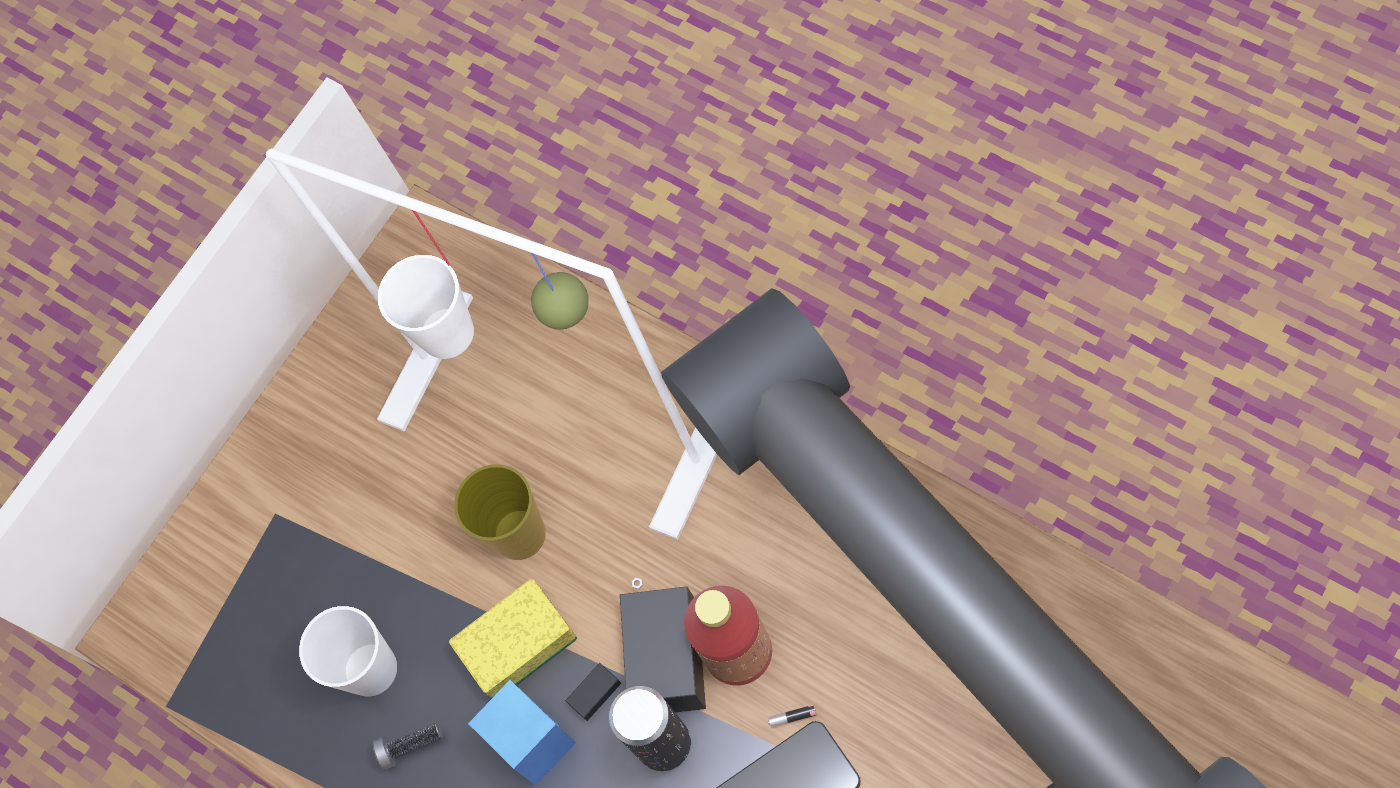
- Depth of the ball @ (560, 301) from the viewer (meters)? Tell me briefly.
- Around 1.59 m.
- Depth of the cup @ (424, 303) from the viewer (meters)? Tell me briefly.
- Around 1.72 m.
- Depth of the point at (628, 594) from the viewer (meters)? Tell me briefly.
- Around 1.81 m.
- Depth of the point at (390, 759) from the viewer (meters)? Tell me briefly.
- Around 1.83 m.
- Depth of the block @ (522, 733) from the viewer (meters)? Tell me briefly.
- Around 1.75 m.
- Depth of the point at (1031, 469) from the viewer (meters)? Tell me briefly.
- Around 2.78 m.
